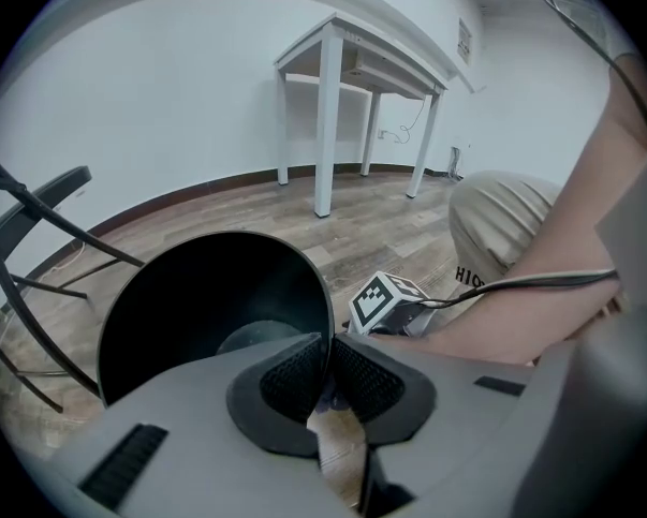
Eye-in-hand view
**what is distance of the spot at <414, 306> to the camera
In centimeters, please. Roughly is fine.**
18 cm

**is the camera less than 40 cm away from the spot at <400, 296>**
Yes

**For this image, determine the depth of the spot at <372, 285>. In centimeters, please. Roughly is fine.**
21 cm

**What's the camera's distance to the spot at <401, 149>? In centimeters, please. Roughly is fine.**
140 cm

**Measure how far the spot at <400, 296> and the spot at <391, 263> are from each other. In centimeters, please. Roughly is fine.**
39 cm

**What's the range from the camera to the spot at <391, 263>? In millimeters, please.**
519 mm

